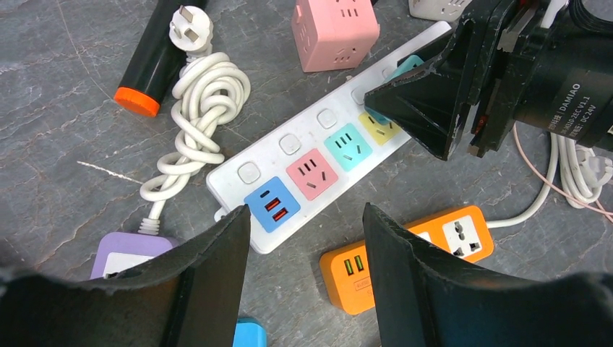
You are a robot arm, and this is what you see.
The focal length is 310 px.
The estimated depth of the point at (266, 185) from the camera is 25 centimeters.
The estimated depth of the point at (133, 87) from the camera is 24 centimeters.
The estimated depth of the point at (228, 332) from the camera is 11 centimeters.
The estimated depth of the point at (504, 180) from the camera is 35 centimeters.
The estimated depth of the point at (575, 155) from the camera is 35 centimeters.
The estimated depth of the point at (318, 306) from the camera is 27 centimeters.
